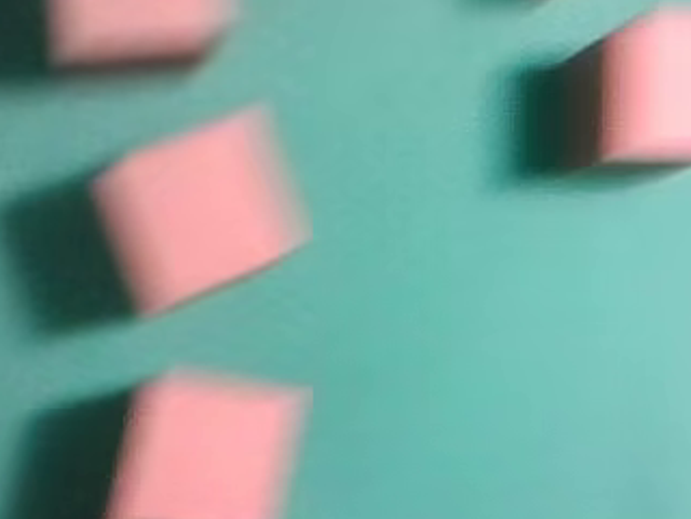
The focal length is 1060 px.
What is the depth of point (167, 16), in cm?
25.1
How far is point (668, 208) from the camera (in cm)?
33.3
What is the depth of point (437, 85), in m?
0.305
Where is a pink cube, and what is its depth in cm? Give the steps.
Pixel: (199, 206)
Edges: (172, 139), (228, 279)
Apparent size = √((228 − 172)² + (279 − 139)²) = 151 px
Actual size ≈ 3.5 cm
Depth = focal length × actual size ÷ apparent size = 1060 × 3.5 ÷ 151 = 24.6 cm
